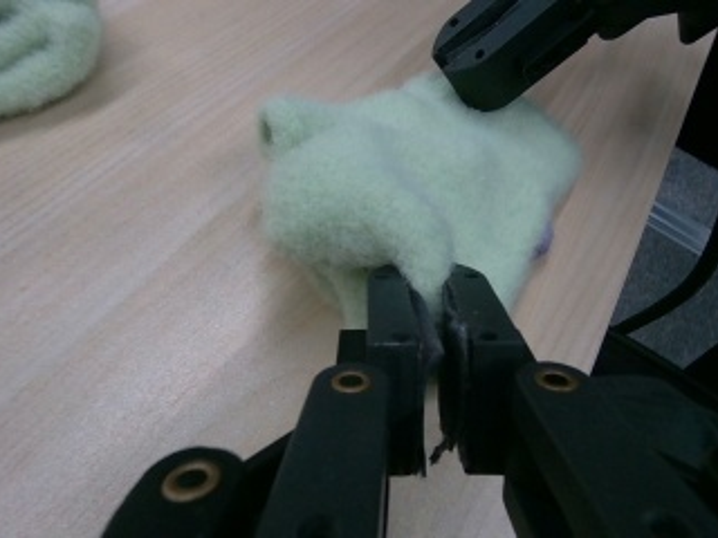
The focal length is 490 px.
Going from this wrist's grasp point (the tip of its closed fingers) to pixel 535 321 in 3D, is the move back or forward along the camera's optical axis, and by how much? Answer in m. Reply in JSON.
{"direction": "forward", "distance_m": 0.025}

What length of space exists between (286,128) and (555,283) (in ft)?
0.30

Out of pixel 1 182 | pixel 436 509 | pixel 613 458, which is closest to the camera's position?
pixel 613 458

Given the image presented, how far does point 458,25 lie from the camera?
148 millimetres

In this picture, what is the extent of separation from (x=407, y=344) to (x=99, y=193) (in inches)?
4.07

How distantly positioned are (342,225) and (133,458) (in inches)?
2.59

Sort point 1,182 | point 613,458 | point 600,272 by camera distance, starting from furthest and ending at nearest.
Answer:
point 600,272
point 1,182
point 613,458

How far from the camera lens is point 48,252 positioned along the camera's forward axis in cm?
12.3

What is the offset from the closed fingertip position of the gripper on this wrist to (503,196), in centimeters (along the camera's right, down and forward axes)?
(2.5, -2.8, 2.2)

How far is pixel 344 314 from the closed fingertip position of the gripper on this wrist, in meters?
0.02

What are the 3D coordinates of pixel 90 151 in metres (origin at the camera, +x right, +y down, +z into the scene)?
(-0.075, -0.033, 0.140)

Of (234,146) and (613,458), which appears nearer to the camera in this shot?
(613,458)

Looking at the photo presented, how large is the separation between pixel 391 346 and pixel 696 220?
120.1 centimetres

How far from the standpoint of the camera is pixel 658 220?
991 mm

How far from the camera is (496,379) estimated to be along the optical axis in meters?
0.07

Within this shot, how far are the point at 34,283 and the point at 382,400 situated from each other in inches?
3.88

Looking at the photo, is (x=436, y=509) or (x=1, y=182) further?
(x=1, y=182)

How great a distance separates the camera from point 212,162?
0.15m

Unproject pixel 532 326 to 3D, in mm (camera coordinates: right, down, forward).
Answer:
(50, 16, 137)

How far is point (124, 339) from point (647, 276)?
1014 mm

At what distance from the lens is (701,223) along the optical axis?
1.02m

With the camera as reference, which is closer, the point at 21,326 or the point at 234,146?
the point at 21,326

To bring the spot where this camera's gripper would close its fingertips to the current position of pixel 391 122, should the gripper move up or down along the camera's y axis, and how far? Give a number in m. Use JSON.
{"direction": "up", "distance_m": 0.048}

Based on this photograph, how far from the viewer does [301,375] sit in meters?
0.12

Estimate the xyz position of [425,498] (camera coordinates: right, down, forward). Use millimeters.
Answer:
(15, 52, 110)

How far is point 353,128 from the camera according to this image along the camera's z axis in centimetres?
12.3

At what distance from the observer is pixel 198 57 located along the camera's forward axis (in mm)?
167
